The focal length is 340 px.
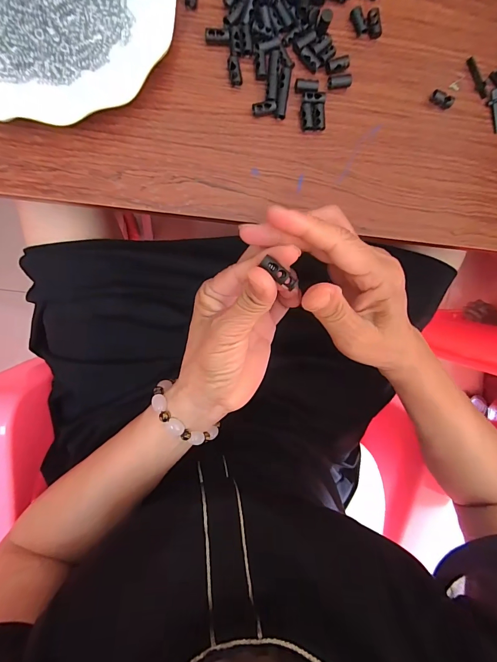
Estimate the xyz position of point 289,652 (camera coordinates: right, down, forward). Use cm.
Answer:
(1.9, 15.1, 16.0)

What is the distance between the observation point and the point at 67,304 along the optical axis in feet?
1.146

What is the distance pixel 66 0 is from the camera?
23.9 cm

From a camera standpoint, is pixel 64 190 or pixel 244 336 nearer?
pixel 244 336

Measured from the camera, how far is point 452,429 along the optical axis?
28.5 centimetres

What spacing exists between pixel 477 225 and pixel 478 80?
0.123 m

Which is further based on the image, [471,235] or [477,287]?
[477,287]

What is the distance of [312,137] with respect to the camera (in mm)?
287

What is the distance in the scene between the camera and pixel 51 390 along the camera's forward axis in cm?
36.4

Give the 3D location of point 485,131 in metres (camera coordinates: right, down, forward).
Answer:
(0.214, -0.180, 0.309)

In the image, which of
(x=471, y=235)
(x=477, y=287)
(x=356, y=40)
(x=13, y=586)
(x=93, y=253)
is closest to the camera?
(x=13, y=586)

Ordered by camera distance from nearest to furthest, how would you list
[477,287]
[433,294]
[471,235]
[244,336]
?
[244,336] → [471,235] → [433,294] → [477,287]

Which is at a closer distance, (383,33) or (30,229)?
(383,33)

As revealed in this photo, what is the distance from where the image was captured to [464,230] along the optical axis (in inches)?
12.31

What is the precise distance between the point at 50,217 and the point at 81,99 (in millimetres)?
127

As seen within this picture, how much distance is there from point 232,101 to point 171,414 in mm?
251

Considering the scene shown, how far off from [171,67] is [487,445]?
1.326 feet

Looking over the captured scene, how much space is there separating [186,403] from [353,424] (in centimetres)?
28.7

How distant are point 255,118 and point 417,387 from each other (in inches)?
9.98

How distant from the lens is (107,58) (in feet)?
0.821

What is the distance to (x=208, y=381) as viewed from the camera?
0.751ft

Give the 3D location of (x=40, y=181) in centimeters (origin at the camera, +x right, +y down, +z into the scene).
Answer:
(-15.9, -11.4, 26.0)

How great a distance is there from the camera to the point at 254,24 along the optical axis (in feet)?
0.854
